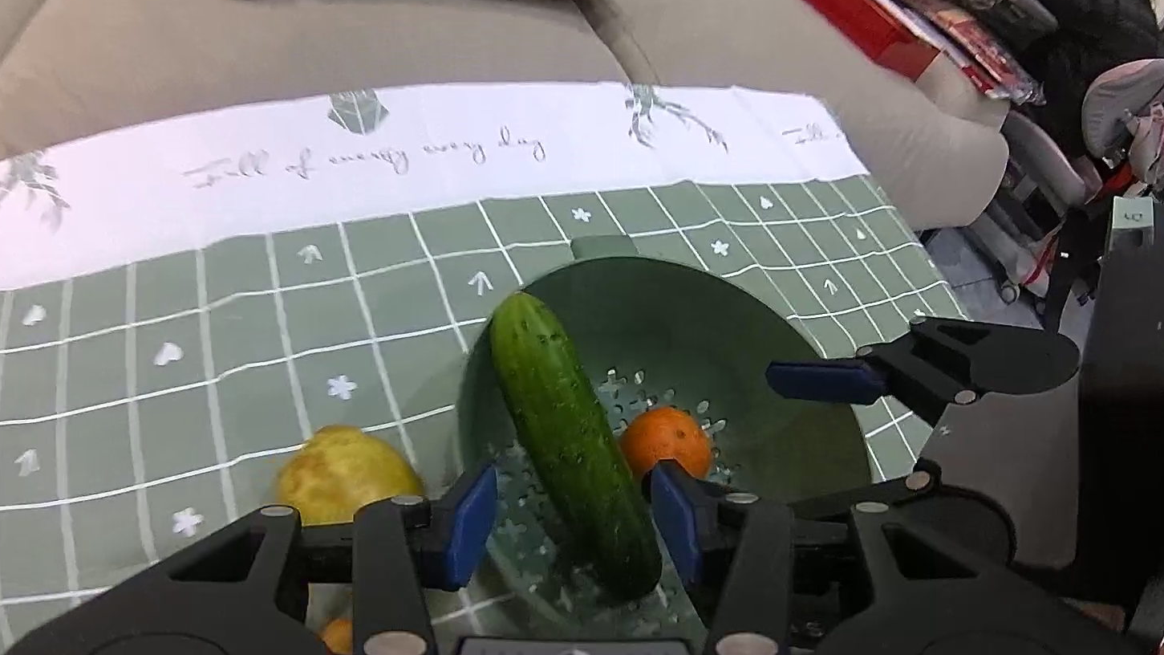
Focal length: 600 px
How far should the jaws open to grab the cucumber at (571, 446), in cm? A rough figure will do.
That'd be about 4 cm.
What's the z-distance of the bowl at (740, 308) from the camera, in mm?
That's 306 mm.
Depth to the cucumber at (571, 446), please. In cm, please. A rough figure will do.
It's about 24 cm away.
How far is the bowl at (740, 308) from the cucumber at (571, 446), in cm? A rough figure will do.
approx 13 cm
